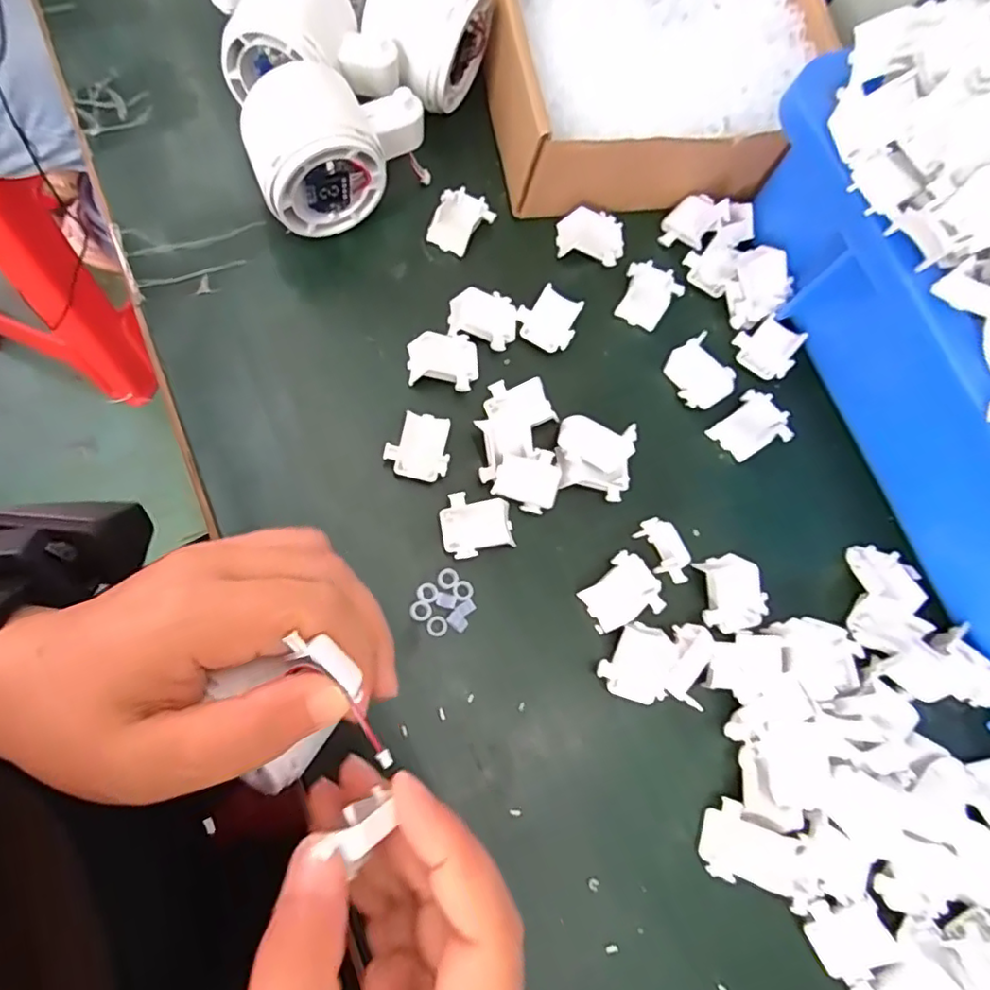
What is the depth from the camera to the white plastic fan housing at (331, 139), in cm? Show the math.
Opposite edges: (240, 136), (424, 136)
Actual size parallel to the image plane ≈ 8.9 cm
Apparent size = 424 − 240 = 184 px
Focal length ≈ 590 px
Distance from the camera = focal length × actual size ÷ apparent size = 590 × 8.9 ÷ 184 = 28.5 cm
